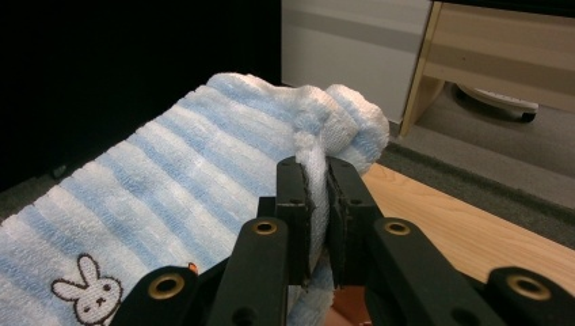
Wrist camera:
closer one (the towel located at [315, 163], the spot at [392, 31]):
The towel located at [315, 163].
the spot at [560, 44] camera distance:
92 cm.
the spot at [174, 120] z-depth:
16 cm.
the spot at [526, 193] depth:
114 cm.
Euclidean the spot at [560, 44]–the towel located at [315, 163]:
124 cm.
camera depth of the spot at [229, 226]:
12 cm.
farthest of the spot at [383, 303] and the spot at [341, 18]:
The spot at [341, 18].
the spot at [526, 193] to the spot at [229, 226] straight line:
140 cm.
